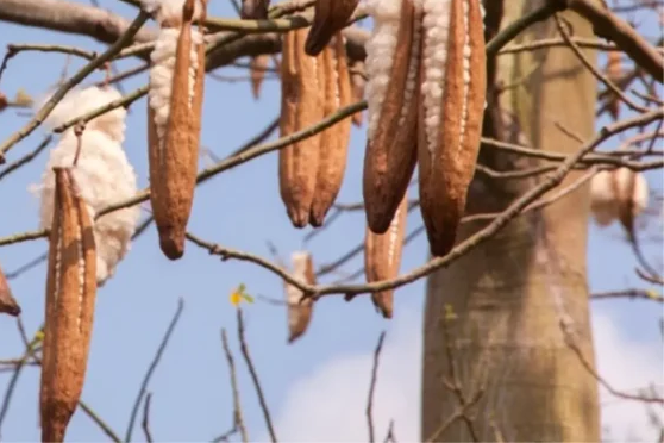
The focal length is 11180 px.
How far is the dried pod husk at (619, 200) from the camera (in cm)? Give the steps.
Opposite edges: (628, 168), (628, 233)
Real size ≈ 6.1 cm
Size in the image = 233 - 168 = 65 px
Distance from the camera = focal length * real size / size in the image = 11180 * 6.1 / 65 = 1049.2 cm
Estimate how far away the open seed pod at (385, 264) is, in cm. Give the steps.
Opposite edges: (404, 196), (387, 318)
Real size ≈ 7.5 cm
Size in the image = sqrt((404 - 387)^2 + (318 - 196)^2) = 123 px
Distance from the camera = focal length * real size / size in the image = 11180 * 7.5 / 123 = 681.7 cm
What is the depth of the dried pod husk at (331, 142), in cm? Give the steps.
Opposite edges: (337, 35), (326, 216)
Real size ≈ 10.7 cm
Size in the image = sqrt((337 - 326)^2 + (216 - 35)^2) = 181 px
Distance from the camera = focal length * real size / size in the image = 11180 * 10.7 / 181 = 660.9 cm
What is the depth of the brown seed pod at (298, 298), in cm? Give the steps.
Opposite edges: (299, 251), (299, 339)
Real size ≈ 8.2 cm
Size in the image = 339 - 251 = 88 px
Distance from the camera = focal length * real size / size in the image = 11180 * 8.2 / 88 = 1041.8 cm
